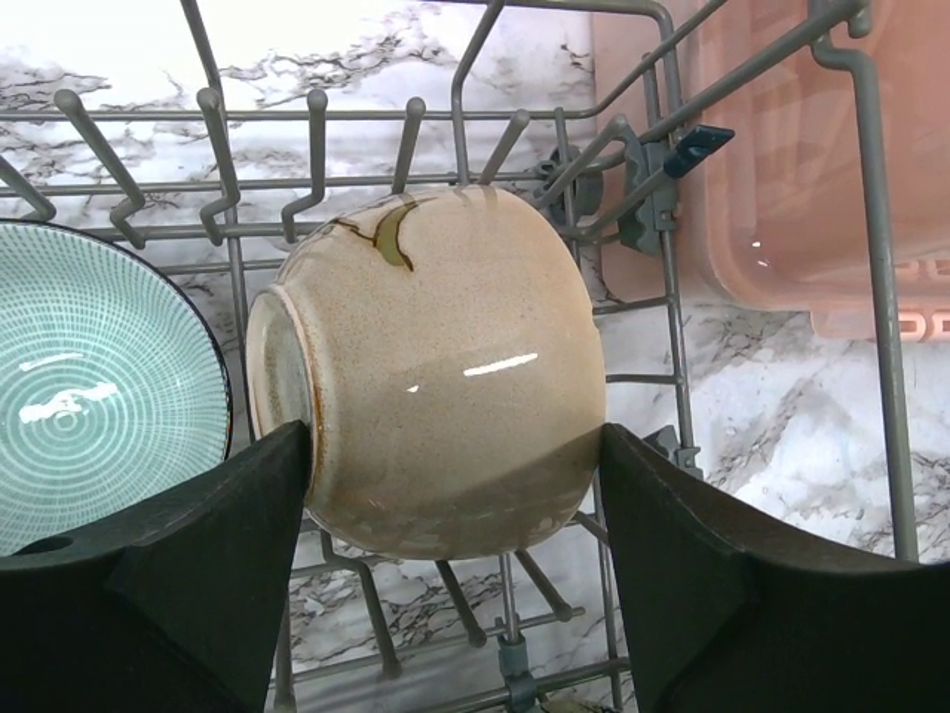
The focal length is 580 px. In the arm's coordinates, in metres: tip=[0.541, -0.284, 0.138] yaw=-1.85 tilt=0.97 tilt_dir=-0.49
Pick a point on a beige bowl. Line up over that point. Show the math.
Beige bowl: at (423, 330)
Going straight down, the gripper lands at: (453, 437)
Offset right in the image ~ -0.012 m
Offset up in the image ~ 0.025 m
Image right, in the arm's axes = (cos(yaw), sin(yaw)) = (cos(-1.85), sin(-1.85)) = (-0.276, -0.961)
Image up, in the arm's axes = (-sin(yaw), cos(yaw)) = (0.961, -0.276)
Move = offset right * image right + offset up * image up = -0.012 * (-0.276, -0.961) + 0.025 * (0.961, -0.276) = (0.027, 0.005) m
New position = tip + move = (0.541, -0.284) + (0.027, 0.005) = (0.568, -0.279) m
Length of the move = sqrt(0.027**2 + 0.005**2) = 0.027 m
Lined up before moving (within 0.02 m)? 0.027 >= 0.02, so no
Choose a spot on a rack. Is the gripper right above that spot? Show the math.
Rack: at (566, 193)
Going straight down, the gripper lands at: (453, 437)
Offset right in the image ~ 0.065 m
Offset up in the image ~ 0.095 m
Image right, in the arm's axes = (cos(yaw), sin(yaw)) = (cos(-1.85), sin(-1.85)) = (-0.276, -0.961)
Image up, in the arm's axes = (-sin(yaw), cos(yaw)) = (0.961, -0.276)
Move = offset right * image right + offset up * image up = 0.065 * (-0.276, -0.961) + 0.095 * (0.961, -0.276) = (0.073, -0.089) m
New position = tip + move = (0.541, -0.284) + (0.073, -0.089) = (0.614, -0.373) m
Length of the move = sqrt(0.073**2 + (-0.089)**2) = 0.115 m
Lined up (within 0.02 m)? 0.115 >= 0.02, so no
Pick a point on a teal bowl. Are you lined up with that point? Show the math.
Teal bowl: at (116, 386)
Going straight down, the gripper lands at: (453, 437)
Offset right in the image ~ -0.096 m
Offset up in the image ~ 0.013 m
Image right, in the arm's axes = (cos(yaw), sin(yaw)) = (cos(-1.85), sin(-1.85)) = (-0.276, -0.961)
Image up, in the arm's axes = (-sin(yaw), cos(yaw)) = (0.961, -0.276)
Move = offset right * image right + offset up * image up = -0.096 * (-0.276, -0.961) + 0.013 * (0.961, -0.276) = (0.039, 0.089) m
New position = tip + move = (0.541, -0.284) + (0.039, 0.089) = (0.580, -0.195) m
Length of the move = sqrt(0.039**2 + 0.089**2) = 0.097 m
Lined up (within 0.02 m)? 0.097 >= 0.02, so no
